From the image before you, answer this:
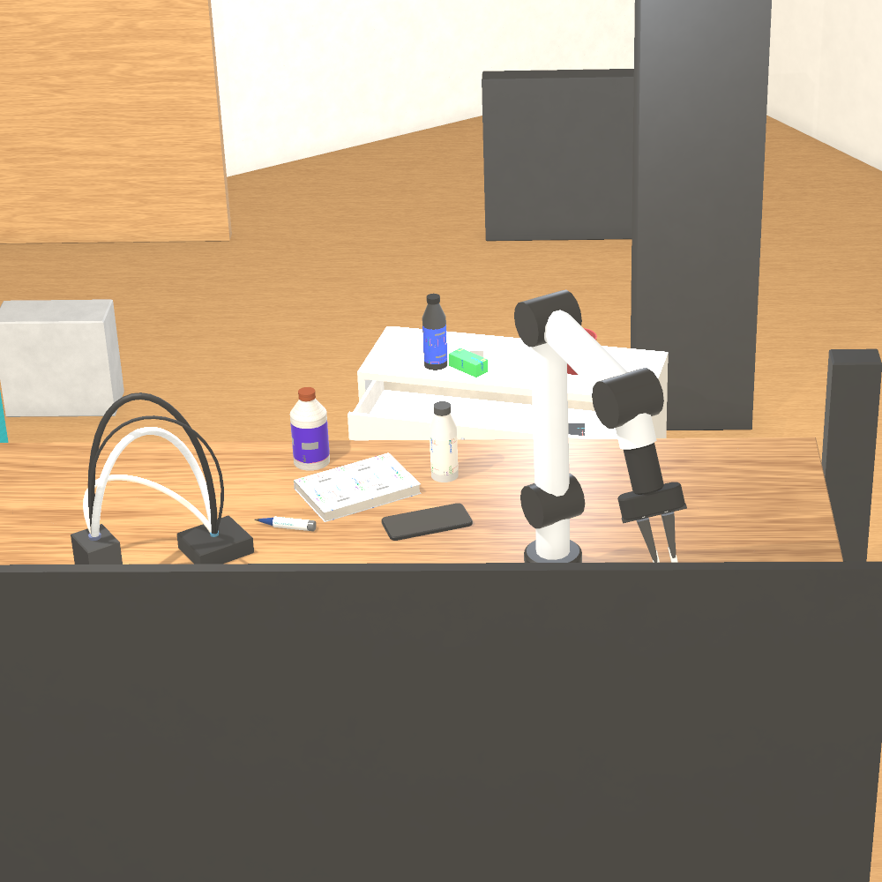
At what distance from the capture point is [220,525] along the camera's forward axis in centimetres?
352.3

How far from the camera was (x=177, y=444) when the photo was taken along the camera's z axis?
134.81 inches

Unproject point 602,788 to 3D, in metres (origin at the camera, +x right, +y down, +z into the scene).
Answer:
(0.244, 0.524, 3.164)

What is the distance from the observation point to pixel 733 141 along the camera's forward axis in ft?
16.194

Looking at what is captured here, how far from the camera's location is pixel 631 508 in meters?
3.062

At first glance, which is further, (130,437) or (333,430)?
(333,430)

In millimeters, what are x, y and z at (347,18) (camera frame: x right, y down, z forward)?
(-308, -1387, 6869)

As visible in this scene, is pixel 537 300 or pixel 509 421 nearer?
pixel 537 300

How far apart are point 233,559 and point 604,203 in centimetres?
307.5

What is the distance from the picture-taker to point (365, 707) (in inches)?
122.39

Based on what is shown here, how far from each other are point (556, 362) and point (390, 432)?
1389 mm

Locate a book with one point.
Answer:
(356, 487)

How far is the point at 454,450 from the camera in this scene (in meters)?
3.663

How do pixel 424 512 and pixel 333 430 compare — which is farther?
pixel 333 430

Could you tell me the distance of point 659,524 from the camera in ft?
11.620

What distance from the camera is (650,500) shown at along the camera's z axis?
10.037 ft

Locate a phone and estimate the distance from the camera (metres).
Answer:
[426, 521], 3.558 metres

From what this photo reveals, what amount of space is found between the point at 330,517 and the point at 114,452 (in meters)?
0.443

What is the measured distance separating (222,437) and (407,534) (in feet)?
6.343
